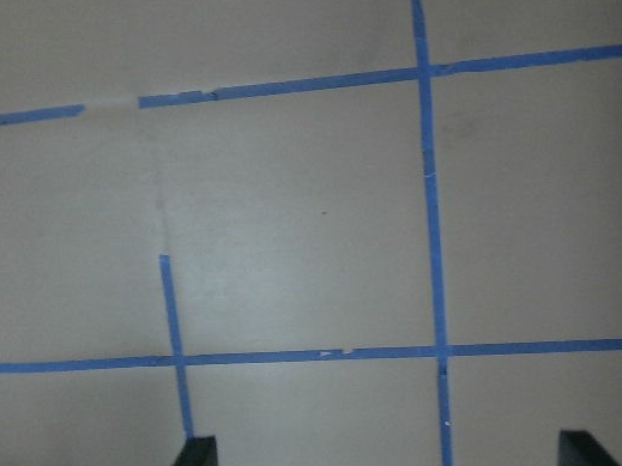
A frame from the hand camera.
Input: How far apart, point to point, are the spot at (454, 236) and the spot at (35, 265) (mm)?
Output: 396 mm.
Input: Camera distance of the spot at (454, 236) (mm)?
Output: 473 mm.
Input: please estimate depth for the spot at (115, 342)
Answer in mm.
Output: 547 mm.
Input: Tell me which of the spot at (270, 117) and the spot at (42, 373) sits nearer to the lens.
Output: The spot at (270, 117).
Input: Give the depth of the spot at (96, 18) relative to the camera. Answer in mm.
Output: 502 mm.
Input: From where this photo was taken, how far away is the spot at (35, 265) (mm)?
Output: 550 mm.
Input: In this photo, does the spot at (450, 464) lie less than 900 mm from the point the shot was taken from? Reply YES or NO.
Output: YES.
